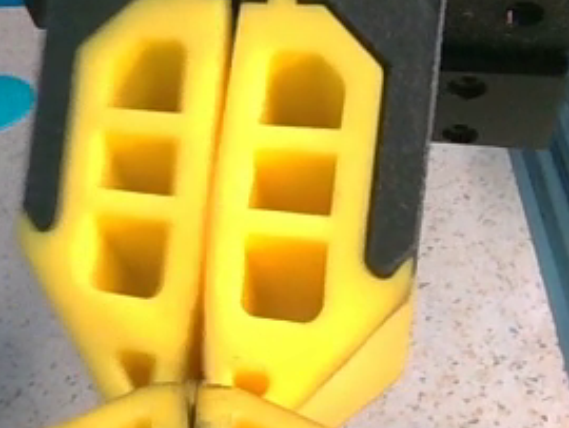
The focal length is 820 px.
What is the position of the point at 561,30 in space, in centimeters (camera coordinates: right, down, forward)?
(4.5, -3.0, 13.8)

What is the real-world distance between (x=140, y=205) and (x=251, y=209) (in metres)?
0.014

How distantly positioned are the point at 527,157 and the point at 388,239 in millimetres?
428

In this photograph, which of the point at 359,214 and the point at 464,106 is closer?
the point at 359,214

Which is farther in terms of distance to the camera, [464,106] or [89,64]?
[464,106]

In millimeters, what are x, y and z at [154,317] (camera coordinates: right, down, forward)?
(-16, 13, 101)

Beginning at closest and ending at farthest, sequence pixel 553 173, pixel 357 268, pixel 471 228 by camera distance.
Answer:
pixel 357 268, pixel 471 228, pixel 553 173

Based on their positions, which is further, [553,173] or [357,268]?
[553,173]

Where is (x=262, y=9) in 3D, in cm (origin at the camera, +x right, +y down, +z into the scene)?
(-0.3, -2.6, 10.4)

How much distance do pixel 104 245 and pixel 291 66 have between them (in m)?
0.034

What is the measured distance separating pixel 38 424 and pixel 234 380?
29.4 cm

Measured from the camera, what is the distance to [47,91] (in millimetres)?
107

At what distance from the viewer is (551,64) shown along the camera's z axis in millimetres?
144

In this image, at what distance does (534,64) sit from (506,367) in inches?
10.53

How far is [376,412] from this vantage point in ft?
1.216

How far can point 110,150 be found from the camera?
10.7 centimetres

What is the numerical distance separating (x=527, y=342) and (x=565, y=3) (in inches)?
11.35

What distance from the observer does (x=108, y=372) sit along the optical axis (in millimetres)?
102

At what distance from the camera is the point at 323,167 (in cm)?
10.3

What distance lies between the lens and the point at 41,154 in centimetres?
10.6

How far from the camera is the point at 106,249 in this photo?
108mm

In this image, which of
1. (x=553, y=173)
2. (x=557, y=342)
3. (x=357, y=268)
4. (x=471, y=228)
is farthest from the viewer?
(x=553, y=173)

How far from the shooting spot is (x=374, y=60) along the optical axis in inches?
4.04
